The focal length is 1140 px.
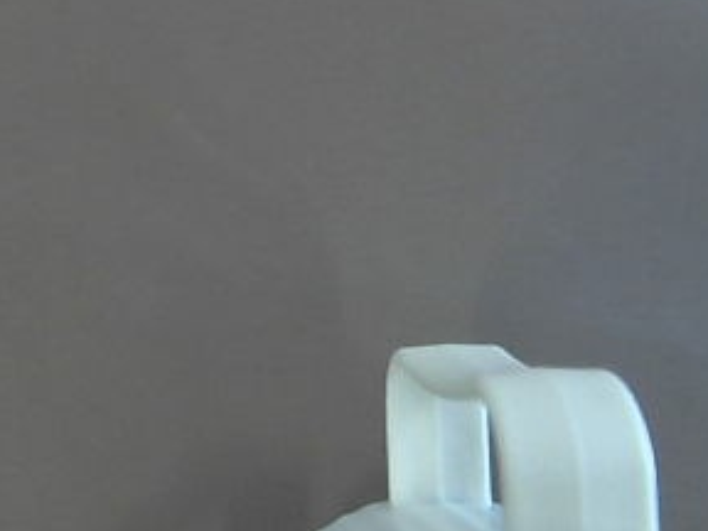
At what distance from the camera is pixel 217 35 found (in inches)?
9.15

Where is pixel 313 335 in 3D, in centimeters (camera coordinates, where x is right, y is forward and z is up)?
(-0.9, 23.9, -1.5)

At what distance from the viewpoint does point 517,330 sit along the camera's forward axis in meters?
0.251

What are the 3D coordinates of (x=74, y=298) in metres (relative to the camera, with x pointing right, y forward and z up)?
(-0.056, 0.227, -0.007)

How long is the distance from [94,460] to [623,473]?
0.114m

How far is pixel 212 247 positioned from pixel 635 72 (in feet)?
0.322

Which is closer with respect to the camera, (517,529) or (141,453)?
(517,529)

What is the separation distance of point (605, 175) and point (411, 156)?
0.043 metres

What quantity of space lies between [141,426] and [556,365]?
90 mm

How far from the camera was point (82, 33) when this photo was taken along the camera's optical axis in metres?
0.225

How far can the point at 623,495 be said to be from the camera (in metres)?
0.155

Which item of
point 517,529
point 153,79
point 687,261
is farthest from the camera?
point 687,261

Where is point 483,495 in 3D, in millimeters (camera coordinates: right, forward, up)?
(22, 206, -40)

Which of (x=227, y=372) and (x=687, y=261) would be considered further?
(x=687, y=261)

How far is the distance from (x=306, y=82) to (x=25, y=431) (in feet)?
0.301

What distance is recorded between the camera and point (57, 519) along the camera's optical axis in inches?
8.93

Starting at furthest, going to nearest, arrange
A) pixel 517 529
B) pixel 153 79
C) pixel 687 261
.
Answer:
pixel 687 261 > pixel 153 79 > pixel 517 529

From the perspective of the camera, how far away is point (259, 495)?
0.237 m

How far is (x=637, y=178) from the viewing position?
0.256 m

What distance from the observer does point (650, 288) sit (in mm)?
258

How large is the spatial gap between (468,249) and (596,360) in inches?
1.47

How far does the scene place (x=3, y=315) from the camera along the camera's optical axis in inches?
8.78
